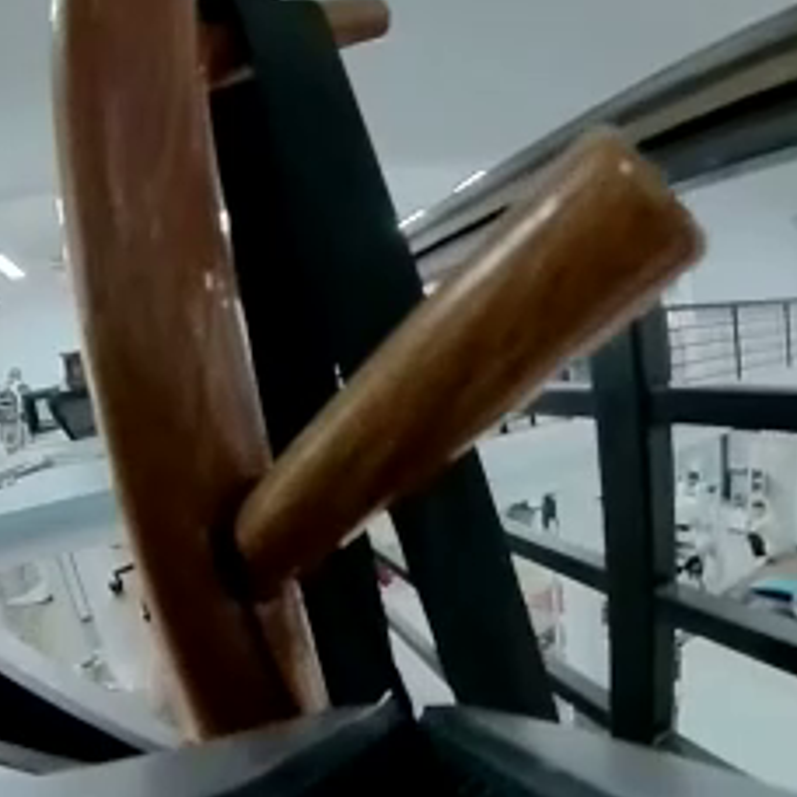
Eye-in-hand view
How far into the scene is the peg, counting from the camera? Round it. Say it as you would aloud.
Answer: Two inches.
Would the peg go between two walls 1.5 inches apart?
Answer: Yes.
